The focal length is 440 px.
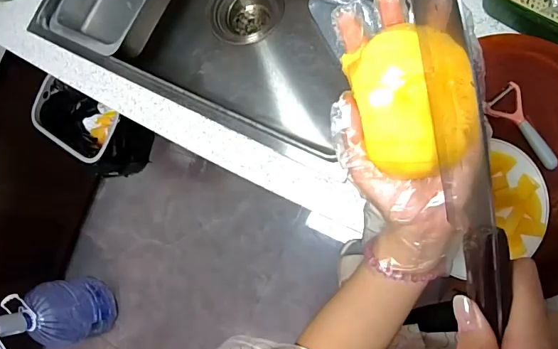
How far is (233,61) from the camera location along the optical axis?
0.943 m

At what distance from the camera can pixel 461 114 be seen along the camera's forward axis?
0.784ft

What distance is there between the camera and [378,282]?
1.120ft

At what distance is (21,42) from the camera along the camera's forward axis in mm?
826

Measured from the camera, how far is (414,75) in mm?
240

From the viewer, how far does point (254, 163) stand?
68.6 centimetres

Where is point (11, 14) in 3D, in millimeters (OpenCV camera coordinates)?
(-640, -360, 840)

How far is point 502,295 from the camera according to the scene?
18.5cm

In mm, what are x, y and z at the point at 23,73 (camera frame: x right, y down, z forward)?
(-684, -250, 998)

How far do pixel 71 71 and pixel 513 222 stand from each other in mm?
820

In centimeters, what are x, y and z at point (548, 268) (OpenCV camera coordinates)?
(38.5, 14.4, 53.5)

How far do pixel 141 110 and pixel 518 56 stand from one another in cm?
63.2

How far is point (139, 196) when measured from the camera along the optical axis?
1.584m

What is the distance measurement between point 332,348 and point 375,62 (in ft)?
0.847

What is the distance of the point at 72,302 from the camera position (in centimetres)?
134.6
